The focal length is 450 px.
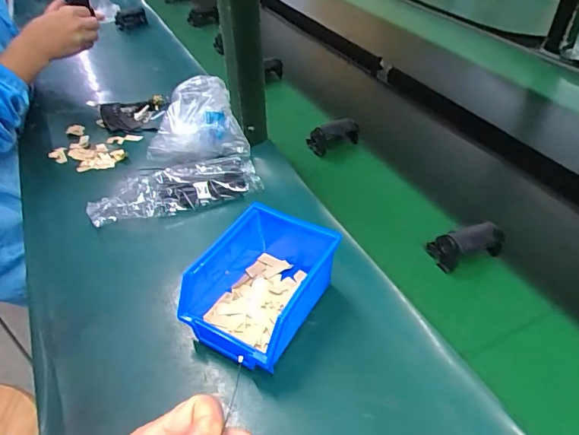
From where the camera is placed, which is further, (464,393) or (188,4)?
(188,4)

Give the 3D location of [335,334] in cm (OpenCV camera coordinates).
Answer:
(4.6, 11.6, 44.7)

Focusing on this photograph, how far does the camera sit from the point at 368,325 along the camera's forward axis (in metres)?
0.447

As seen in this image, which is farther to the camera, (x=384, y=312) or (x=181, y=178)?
(x=181, y=178)

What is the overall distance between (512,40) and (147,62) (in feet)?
2.567

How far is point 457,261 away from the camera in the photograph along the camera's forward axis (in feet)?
1.620

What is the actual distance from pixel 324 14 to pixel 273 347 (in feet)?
3.716

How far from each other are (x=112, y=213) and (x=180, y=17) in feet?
2.592

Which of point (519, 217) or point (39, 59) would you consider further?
point (39, 59)

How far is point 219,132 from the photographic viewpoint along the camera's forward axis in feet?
2.110

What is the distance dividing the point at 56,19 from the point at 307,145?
43.3 centimetres

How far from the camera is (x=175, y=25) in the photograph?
1163 millimetres

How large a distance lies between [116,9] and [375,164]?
857 mm

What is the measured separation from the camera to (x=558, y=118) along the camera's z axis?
0.775 meters

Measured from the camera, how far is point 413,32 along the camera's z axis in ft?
3.560

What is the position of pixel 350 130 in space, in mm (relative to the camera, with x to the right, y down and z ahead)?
(94, -133, 684)

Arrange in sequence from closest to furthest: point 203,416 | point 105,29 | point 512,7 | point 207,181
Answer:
point 203,416
point 207,181
point 105,29
point 512,7

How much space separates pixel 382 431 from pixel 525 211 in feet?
1.315

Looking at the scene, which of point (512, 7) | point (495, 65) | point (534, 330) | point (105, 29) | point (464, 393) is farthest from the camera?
point (512, 7)

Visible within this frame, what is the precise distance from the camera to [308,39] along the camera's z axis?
1.100 m

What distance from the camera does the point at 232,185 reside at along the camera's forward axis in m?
0.606

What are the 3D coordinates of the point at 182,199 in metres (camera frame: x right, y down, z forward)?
(-0.140, -0.023, 0.586)

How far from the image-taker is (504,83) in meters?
0.948
